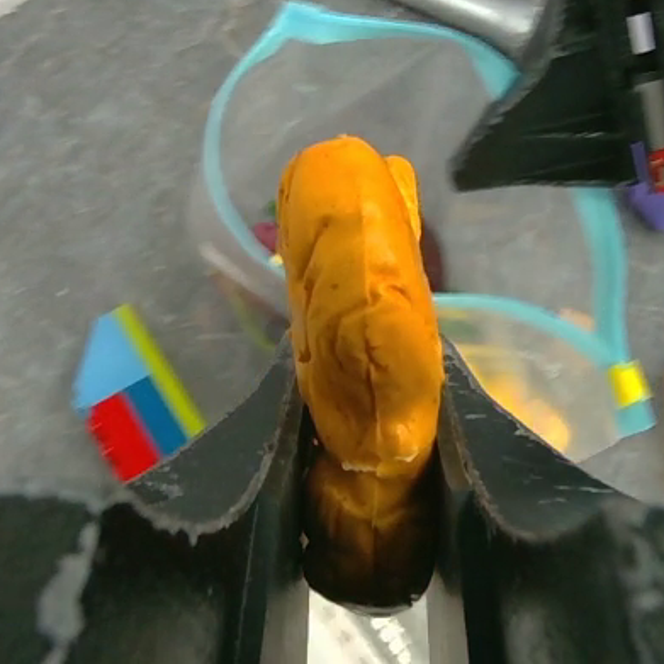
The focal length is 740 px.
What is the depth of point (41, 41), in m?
0.573
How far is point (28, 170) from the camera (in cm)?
51.1
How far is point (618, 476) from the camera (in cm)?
47.7
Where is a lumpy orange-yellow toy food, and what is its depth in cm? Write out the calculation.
Location: (347, 206)
Opposite edges: (347, 137), (385, 608)
Size in pixels = √((385 - 347)² + (608 - 137)²) = 473 px
True size ≈ 6.4 cm
Distance = focal length · true size / size in pixels = 740 · 6.4 / 473 = 10.0 cm
